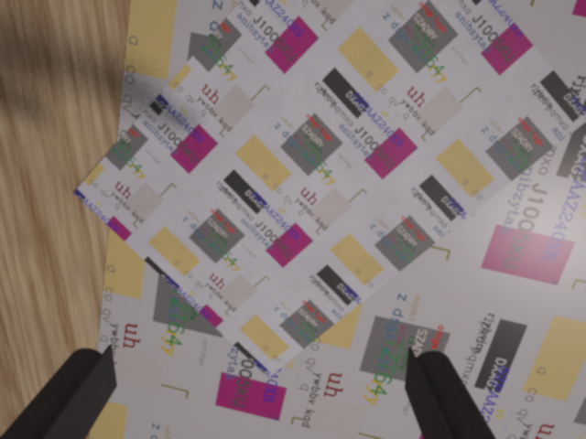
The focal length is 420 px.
Query: Distance of the spot at (346, 293) from the lens? (in cm) Leave out the unit.
Result: 31.4
Query: What's the 3D distance the spot at (540, 51) to the spot at (0, 360)? (in cm) Leave out the unit.
Result: 48.0
Query: Is the spot at (340, 435) less than 50 cm from the camera? True or false?
Result: true
Query: Please report the distance between the lens and the spot at (540, 51). (in cm) Leave out the unit.
Result: 26.1
Query: From the viewpoint of this shot, is the spot at (513, 218) under 40 cm away? True or false?
Result: true
Query: Find the distance between the spot at (0, 360) and the camera. (in cm) Leave out the unit.
Result: 36.2
Query: Depth of the spot at (534, 407) from the viewer? (in cm) Leave out the unit.
Result: 32.4
Query: How far off is the spot at (374, 315) from whoever took this picture? (in cm) Leave out the unit.
Result: 31.7
